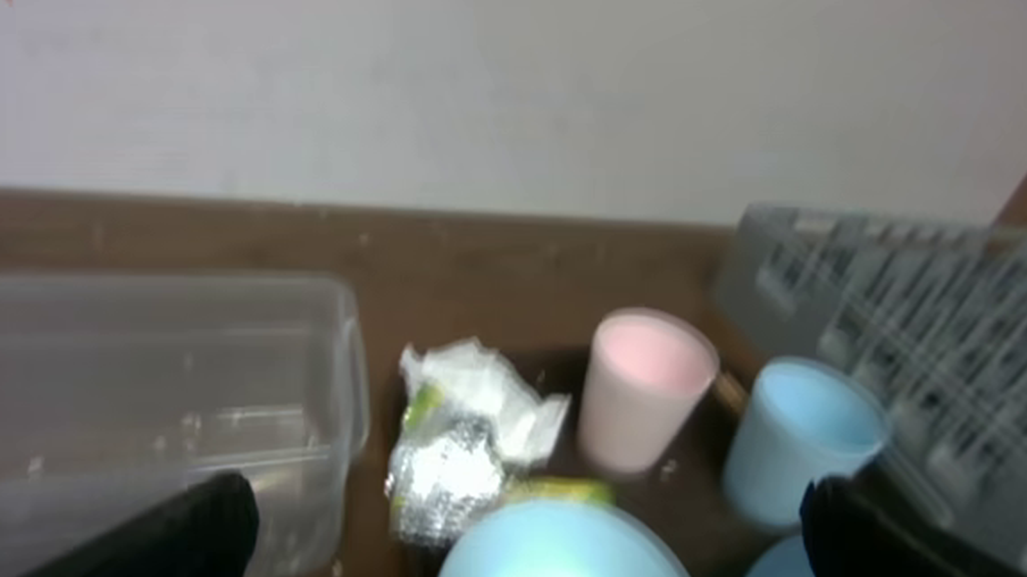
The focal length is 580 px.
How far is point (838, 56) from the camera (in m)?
0.676
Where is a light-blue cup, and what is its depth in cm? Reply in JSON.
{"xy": [809, 404], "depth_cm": 37.6}
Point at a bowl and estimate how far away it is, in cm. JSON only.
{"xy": [543, 547], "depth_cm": 29.4}
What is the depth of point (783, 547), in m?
0.306
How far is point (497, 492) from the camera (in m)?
0.335
